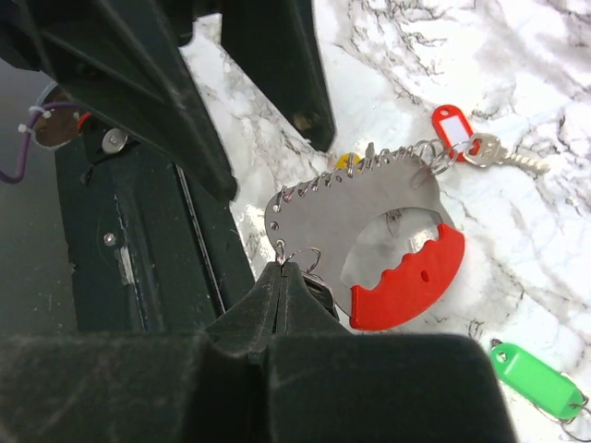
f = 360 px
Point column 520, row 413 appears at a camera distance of 203 millimeters.
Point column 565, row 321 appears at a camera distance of 210 millimeters.
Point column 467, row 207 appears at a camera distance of 246 millimeters.
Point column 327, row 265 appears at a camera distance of 165 millimeters.
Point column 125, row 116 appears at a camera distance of 130 millimeters.
